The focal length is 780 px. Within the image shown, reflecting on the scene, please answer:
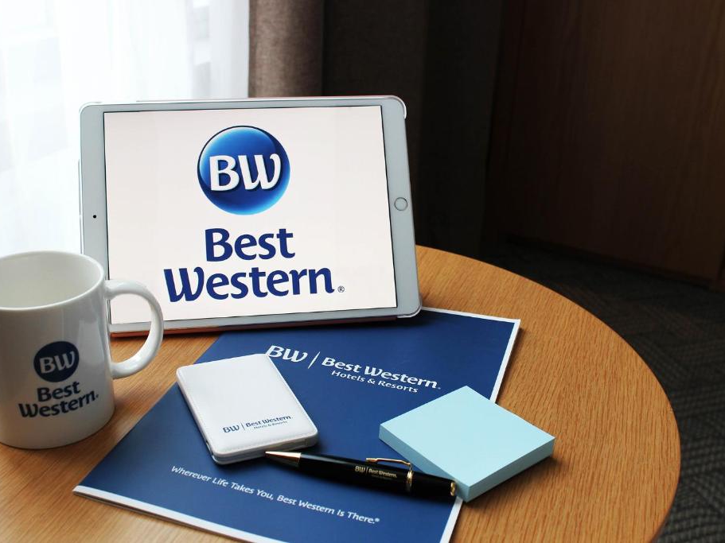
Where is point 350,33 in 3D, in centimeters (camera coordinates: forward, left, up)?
(143, 2, 44)

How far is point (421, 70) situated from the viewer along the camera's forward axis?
1629 mm

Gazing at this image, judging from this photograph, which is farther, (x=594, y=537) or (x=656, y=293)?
(x=656, y=293)

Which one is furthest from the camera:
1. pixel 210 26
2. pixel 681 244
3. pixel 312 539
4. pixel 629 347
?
pixel 681 244

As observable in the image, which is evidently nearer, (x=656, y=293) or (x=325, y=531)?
(x=325, y=531)

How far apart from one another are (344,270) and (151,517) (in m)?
0.32

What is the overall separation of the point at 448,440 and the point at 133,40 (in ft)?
2.56

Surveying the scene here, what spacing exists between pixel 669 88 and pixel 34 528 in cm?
179

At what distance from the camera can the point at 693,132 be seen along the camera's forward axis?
190cm

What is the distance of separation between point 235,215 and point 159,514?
0.32 metres

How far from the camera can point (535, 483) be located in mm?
560

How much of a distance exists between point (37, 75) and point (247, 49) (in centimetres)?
42

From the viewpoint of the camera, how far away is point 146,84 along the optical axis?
1.13 m

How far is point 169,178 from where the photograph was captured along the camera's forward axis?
739 mm

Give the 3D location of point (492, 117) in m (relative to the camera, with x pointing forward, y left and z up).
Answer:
(2.14, -0.36, 0.42)

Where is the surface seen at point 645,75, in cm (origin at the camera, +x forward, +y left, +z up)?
(190, -69, 48)

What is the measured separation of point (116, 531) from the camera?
51 cm

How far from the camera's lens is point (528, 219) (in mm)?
2213

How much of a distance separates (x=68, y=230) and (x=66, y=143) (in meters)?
0.12

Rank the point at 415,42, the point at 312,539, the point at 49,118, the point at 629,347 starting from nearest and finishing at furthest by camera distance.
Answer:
the point at 312,539 → the point at 629,347 → the point at 49,118 → the point at 415,42

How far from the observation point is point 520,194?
2.19 meters

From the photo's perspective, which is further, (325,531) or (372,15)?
(372,15)

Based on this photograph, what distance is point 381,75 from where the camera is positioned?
5.05ft
